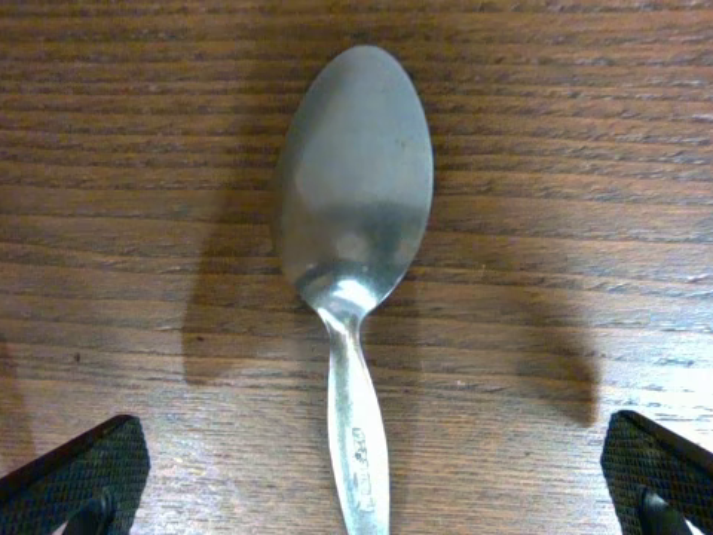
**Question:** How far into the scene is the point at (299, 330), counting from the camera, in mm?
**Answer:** 101 mm

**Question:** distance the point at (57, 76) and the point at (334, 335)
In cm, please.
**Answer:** 7.0 cm

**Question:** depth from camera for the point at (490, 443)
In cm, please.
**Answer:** 10.4 cm

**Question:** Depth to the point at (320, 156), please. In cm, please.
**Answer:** 8.2 cm

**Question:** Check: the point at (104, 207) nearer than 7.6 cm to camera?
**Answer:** nope

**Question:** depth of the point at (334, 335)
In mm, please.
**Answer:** 90 mm

